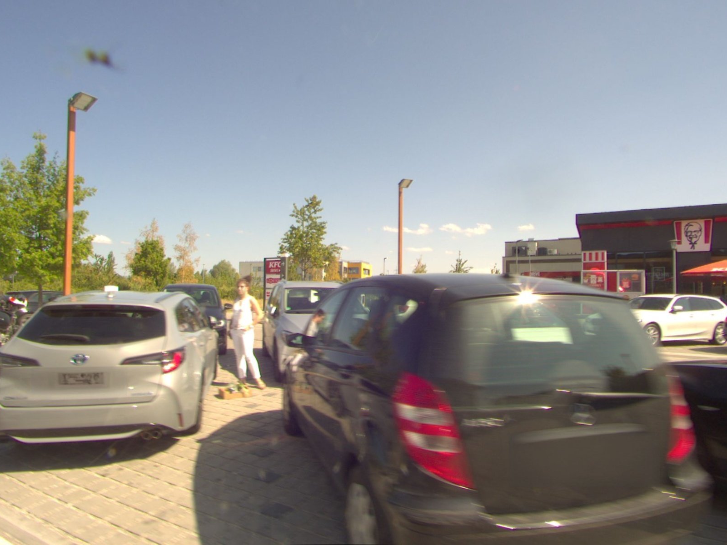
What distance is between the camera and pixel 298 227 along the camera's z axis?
2199 cm

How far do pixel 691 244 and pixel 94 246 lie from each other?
33.3m

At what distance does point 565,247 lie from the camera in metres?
67.5

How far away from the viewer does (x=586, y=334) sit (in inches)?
112

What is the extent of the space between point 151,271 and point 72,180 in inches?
1018

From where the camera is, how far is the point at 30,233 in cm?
1077

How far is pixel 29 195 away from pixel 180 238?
4148 centimetres

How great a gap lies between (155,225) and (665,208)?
46.9m

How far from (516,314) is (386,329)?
27.8 inches

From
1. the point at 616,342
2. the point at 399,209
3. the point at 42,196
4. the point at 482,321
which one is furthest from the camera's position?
the point at 399,209

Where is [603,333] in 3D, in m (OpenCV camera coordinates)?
(1.35, 0.33, 2.59)

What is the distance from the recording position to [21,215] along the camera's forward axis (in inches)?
397

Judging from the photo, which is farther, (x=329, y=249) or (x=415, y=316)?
(x=329, y=249)

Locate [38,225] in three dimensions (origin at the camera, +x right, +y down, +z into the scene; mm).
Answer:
(-8222, -1147, 10878)

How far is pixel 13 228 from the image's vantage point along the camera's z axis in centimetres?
983

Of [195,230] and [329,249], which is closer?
[329,249]

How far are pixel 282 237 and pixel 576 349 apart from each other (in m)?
20.1

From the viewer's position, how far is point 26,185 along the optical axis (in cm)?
1082

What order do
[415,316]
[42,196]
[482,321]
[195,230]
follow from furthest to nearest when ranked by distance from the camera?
[195,230] → [42,196] → [415,316] → [482,321]

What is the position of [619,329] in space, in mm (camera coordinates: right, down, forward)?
(1331, 289, 2392)

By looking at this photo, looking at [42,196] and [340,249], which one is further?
[340,249]

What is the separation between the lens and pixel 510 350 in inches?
142

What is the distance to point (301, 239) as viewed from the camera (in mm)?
22280
